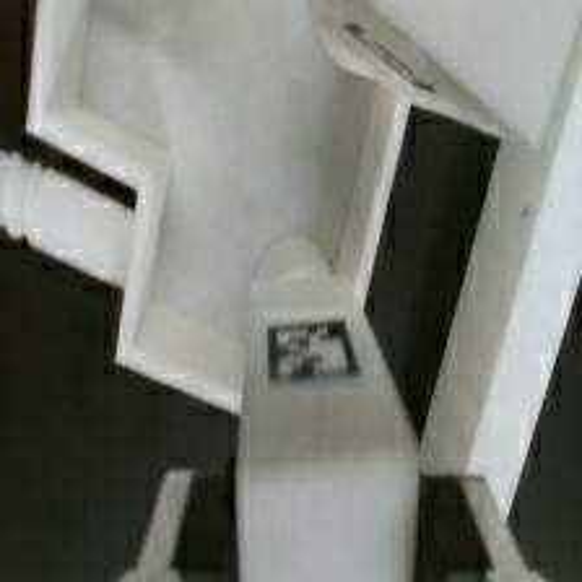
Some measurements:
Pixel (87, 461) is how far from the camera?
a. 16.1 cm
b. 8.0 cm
a.
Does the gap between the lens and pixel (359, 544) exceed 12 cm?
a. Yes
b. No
b.
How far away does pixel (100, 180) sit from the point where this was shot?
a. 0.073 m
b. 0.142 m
b.
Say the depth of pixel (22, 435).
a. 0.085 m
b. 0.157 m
b.
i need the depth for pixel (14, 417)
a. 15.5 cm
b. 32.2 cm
a.
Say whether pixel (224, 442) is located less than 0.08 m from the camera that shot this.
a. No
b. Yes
a.
